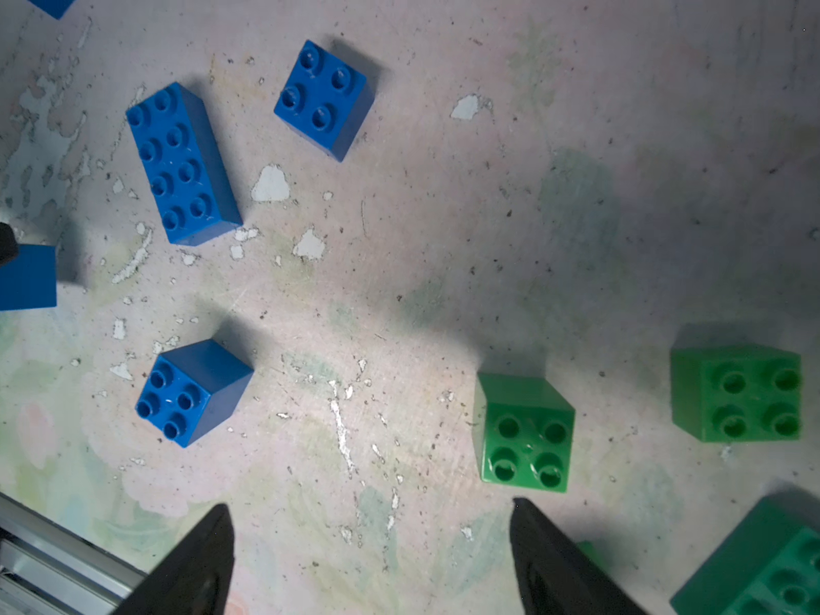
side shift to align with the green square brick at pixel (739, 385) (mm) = right: 142
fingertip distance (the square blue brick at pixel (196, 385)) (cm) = 10
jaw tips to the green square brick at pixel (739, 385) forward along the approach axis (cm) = 4
